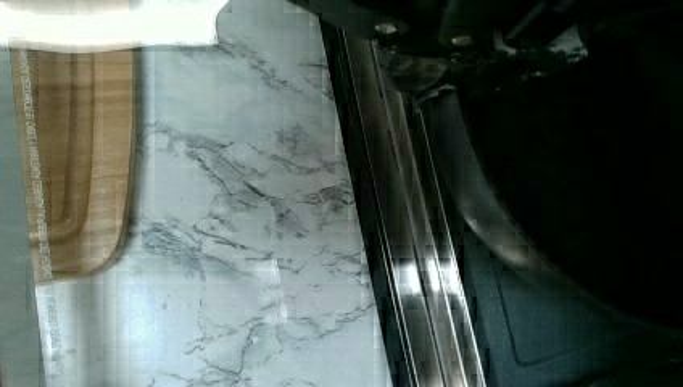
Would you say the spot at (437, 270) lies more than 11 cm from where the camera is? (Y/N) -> Y
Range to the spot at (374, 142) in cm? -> about 23.1 cm
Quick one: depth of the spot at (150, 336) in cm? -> about 22.4 cm
